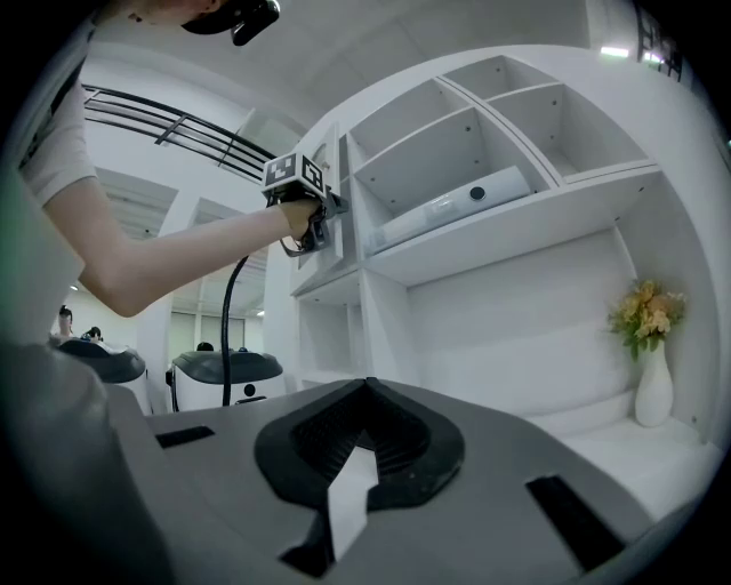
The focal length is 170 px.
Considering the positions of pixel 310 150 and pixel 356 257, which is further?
pixel 310 150

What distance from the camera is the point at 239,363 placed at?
1.988ft

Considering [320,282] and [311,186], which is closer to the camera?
[311,186]

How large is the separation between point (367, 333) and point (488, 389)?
1.171ft

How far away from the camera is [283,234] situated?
24.5 cm

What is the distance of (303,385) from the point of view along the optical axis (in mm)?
459

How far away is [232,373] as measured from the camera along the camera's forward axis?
0.566 metres

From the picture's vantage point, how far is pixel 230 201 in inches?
51.20

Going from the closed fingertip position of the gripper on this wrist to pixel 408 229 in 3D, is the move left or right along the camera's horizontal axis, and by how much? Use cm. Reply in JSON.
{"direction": "right", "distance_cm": 8.9}

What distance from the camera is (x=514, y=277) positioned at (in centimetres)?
36.4

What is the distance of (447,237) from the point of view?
0.920 feet

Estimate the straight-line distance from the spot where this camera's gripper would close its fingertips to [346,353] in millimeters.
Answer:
548

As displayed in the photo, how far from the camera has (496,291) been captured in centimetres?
39.0

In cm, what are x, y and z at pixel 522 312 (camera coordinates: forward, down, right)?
(34.2, 4.3, 39.0)

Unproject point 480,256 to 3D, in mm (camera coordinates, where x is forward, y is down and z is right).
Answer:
(359, -90, 270)

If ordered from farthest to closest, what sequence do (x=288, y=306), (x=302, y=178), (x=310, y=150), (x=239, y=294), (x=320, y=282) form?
(x=239, y=294) → (x=310, y=150) → (x=288, y=306) → (x=320, y=282) → (x=302, y=178)

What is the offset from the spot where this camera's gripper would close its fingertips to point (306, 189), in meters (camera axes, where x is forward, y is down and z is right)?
(0.126, -0.214, -0.082)

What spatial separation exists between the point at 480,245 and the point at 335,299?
0.431 m

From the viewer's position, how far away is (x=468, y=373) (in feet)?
1.315

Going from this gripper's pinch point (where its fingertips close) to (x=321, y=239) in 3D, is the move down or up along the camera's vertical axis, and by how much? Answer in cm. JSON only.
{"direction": "up", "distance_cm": 15.2}

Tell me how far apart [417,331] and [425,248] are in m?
0.285

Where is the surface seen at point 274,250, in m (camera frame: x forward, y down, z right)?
(1.386, -0.385, -0.787)

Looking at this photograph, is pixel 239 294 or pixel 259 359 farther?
pixel 239 294

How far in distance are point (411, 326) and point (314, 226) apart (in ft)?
1.255

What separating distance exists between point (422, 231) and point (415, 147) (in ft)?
0.982

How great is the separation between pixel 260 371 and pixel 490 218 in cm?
92.9

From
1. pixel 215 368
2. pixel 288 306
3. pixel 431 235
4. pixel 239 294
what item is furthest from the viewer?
pixel 239 294
